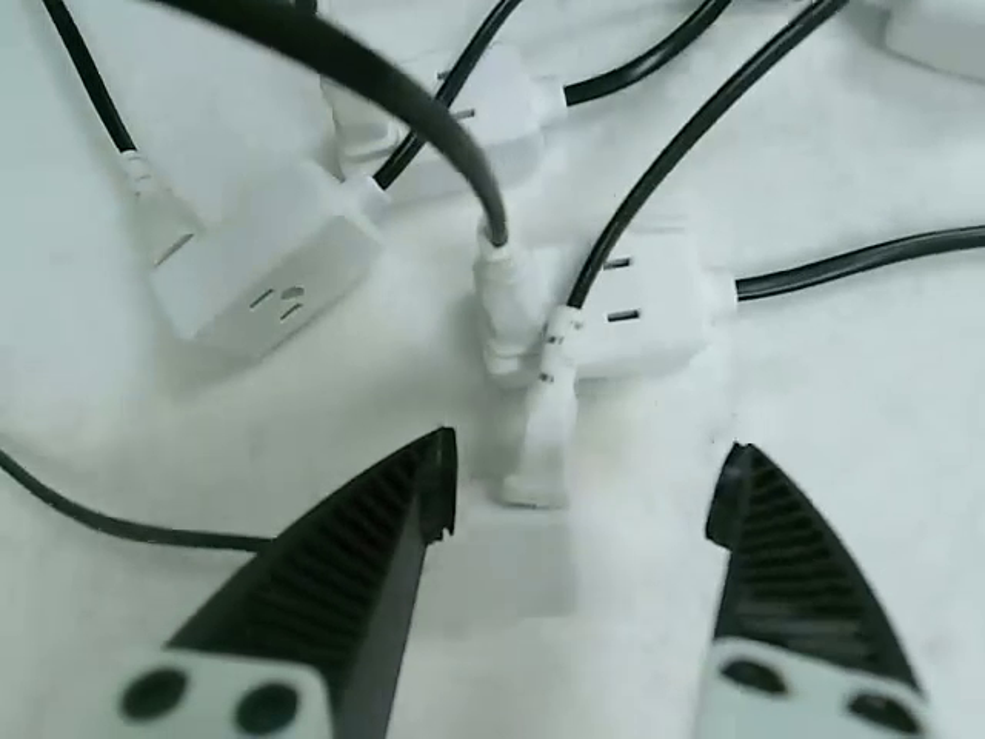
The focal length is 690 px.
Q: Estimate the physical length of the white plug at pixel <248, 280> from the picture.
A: 2.1in
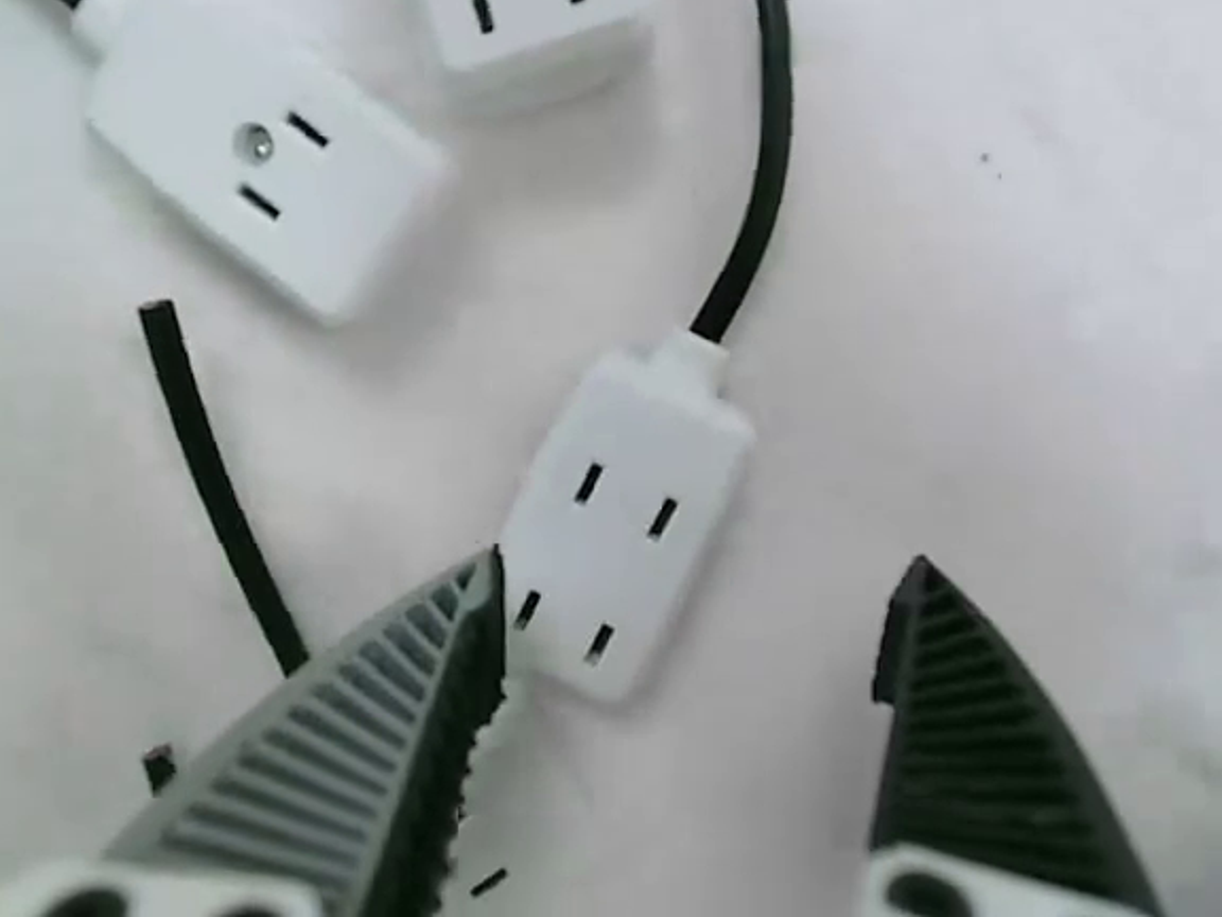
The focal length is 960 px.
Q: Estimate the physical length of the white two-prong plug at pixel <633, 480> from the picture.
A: 2.5in
